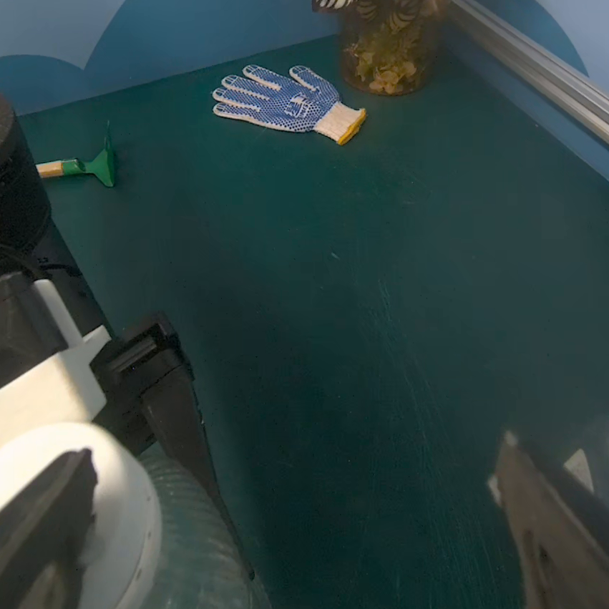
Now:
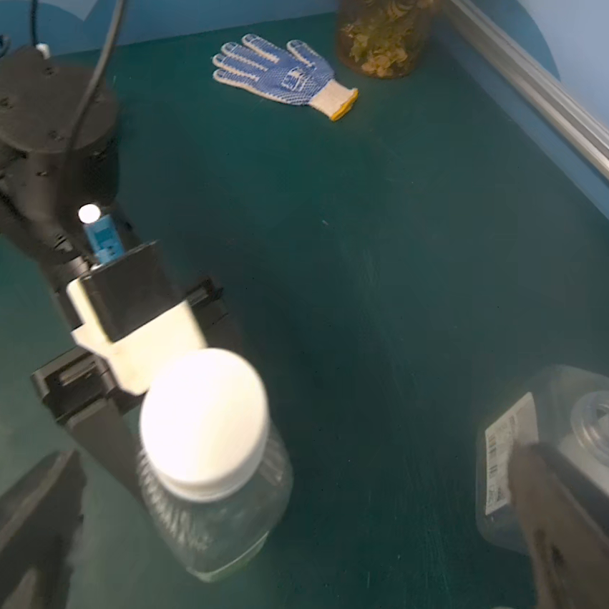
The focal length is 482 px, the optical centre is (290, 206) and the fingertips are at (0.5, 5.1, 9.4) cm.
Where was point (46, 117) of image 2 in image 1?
out of view
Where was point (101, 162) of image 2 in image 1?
out of view
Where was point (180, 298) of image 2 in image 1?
[54, 350]
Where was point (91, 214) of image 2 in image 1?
out of view
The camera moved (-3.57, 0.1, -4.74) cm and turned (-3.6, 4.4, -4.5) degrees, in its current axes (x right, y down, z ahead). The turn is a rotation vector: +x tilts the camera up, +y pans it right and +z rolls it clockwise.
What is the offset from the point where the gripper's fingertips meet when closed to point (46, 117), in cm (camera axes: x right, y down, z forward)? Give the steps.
Match in image 1: out of view, so can't triangulate
Depth by eye ≈ 21.7 cm
Right of the camera ≈ -11.0 cm
Down from the camera ≈ -3.7 cm
From the fingertips = (right, down, depth) − fingertips = (-11.0, -3.7, 21.7) − (0.5, 5.1, 9.4) = (-11.5, -8.8, 12.3) cm
If I closed now, would that point be between the fingertips? no
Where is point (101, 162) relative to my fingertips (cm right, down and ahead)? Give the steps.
Match in image 1: out of view, so can't triangulate
Depth by eye ≈ 22.9 cm
Right of the camera = (x − centre x) × depth ÷ focal length = (101 − 290) × 22.9 ÷ 482 = -9.0 cm
Down from the camera = (y − centre y) × depth ÷ focal length = (162 − 206) × 22.9 ÷ 482 = -2.1 cm
From the fingertips = (right, down, depth) − fingertips = (-9.0, -2.1, 22.9) − (0.5, 5.1, 9.4) = (-9.5, -7.2, 13.5) cm
If I closed now, would that point be between the fingertips? no
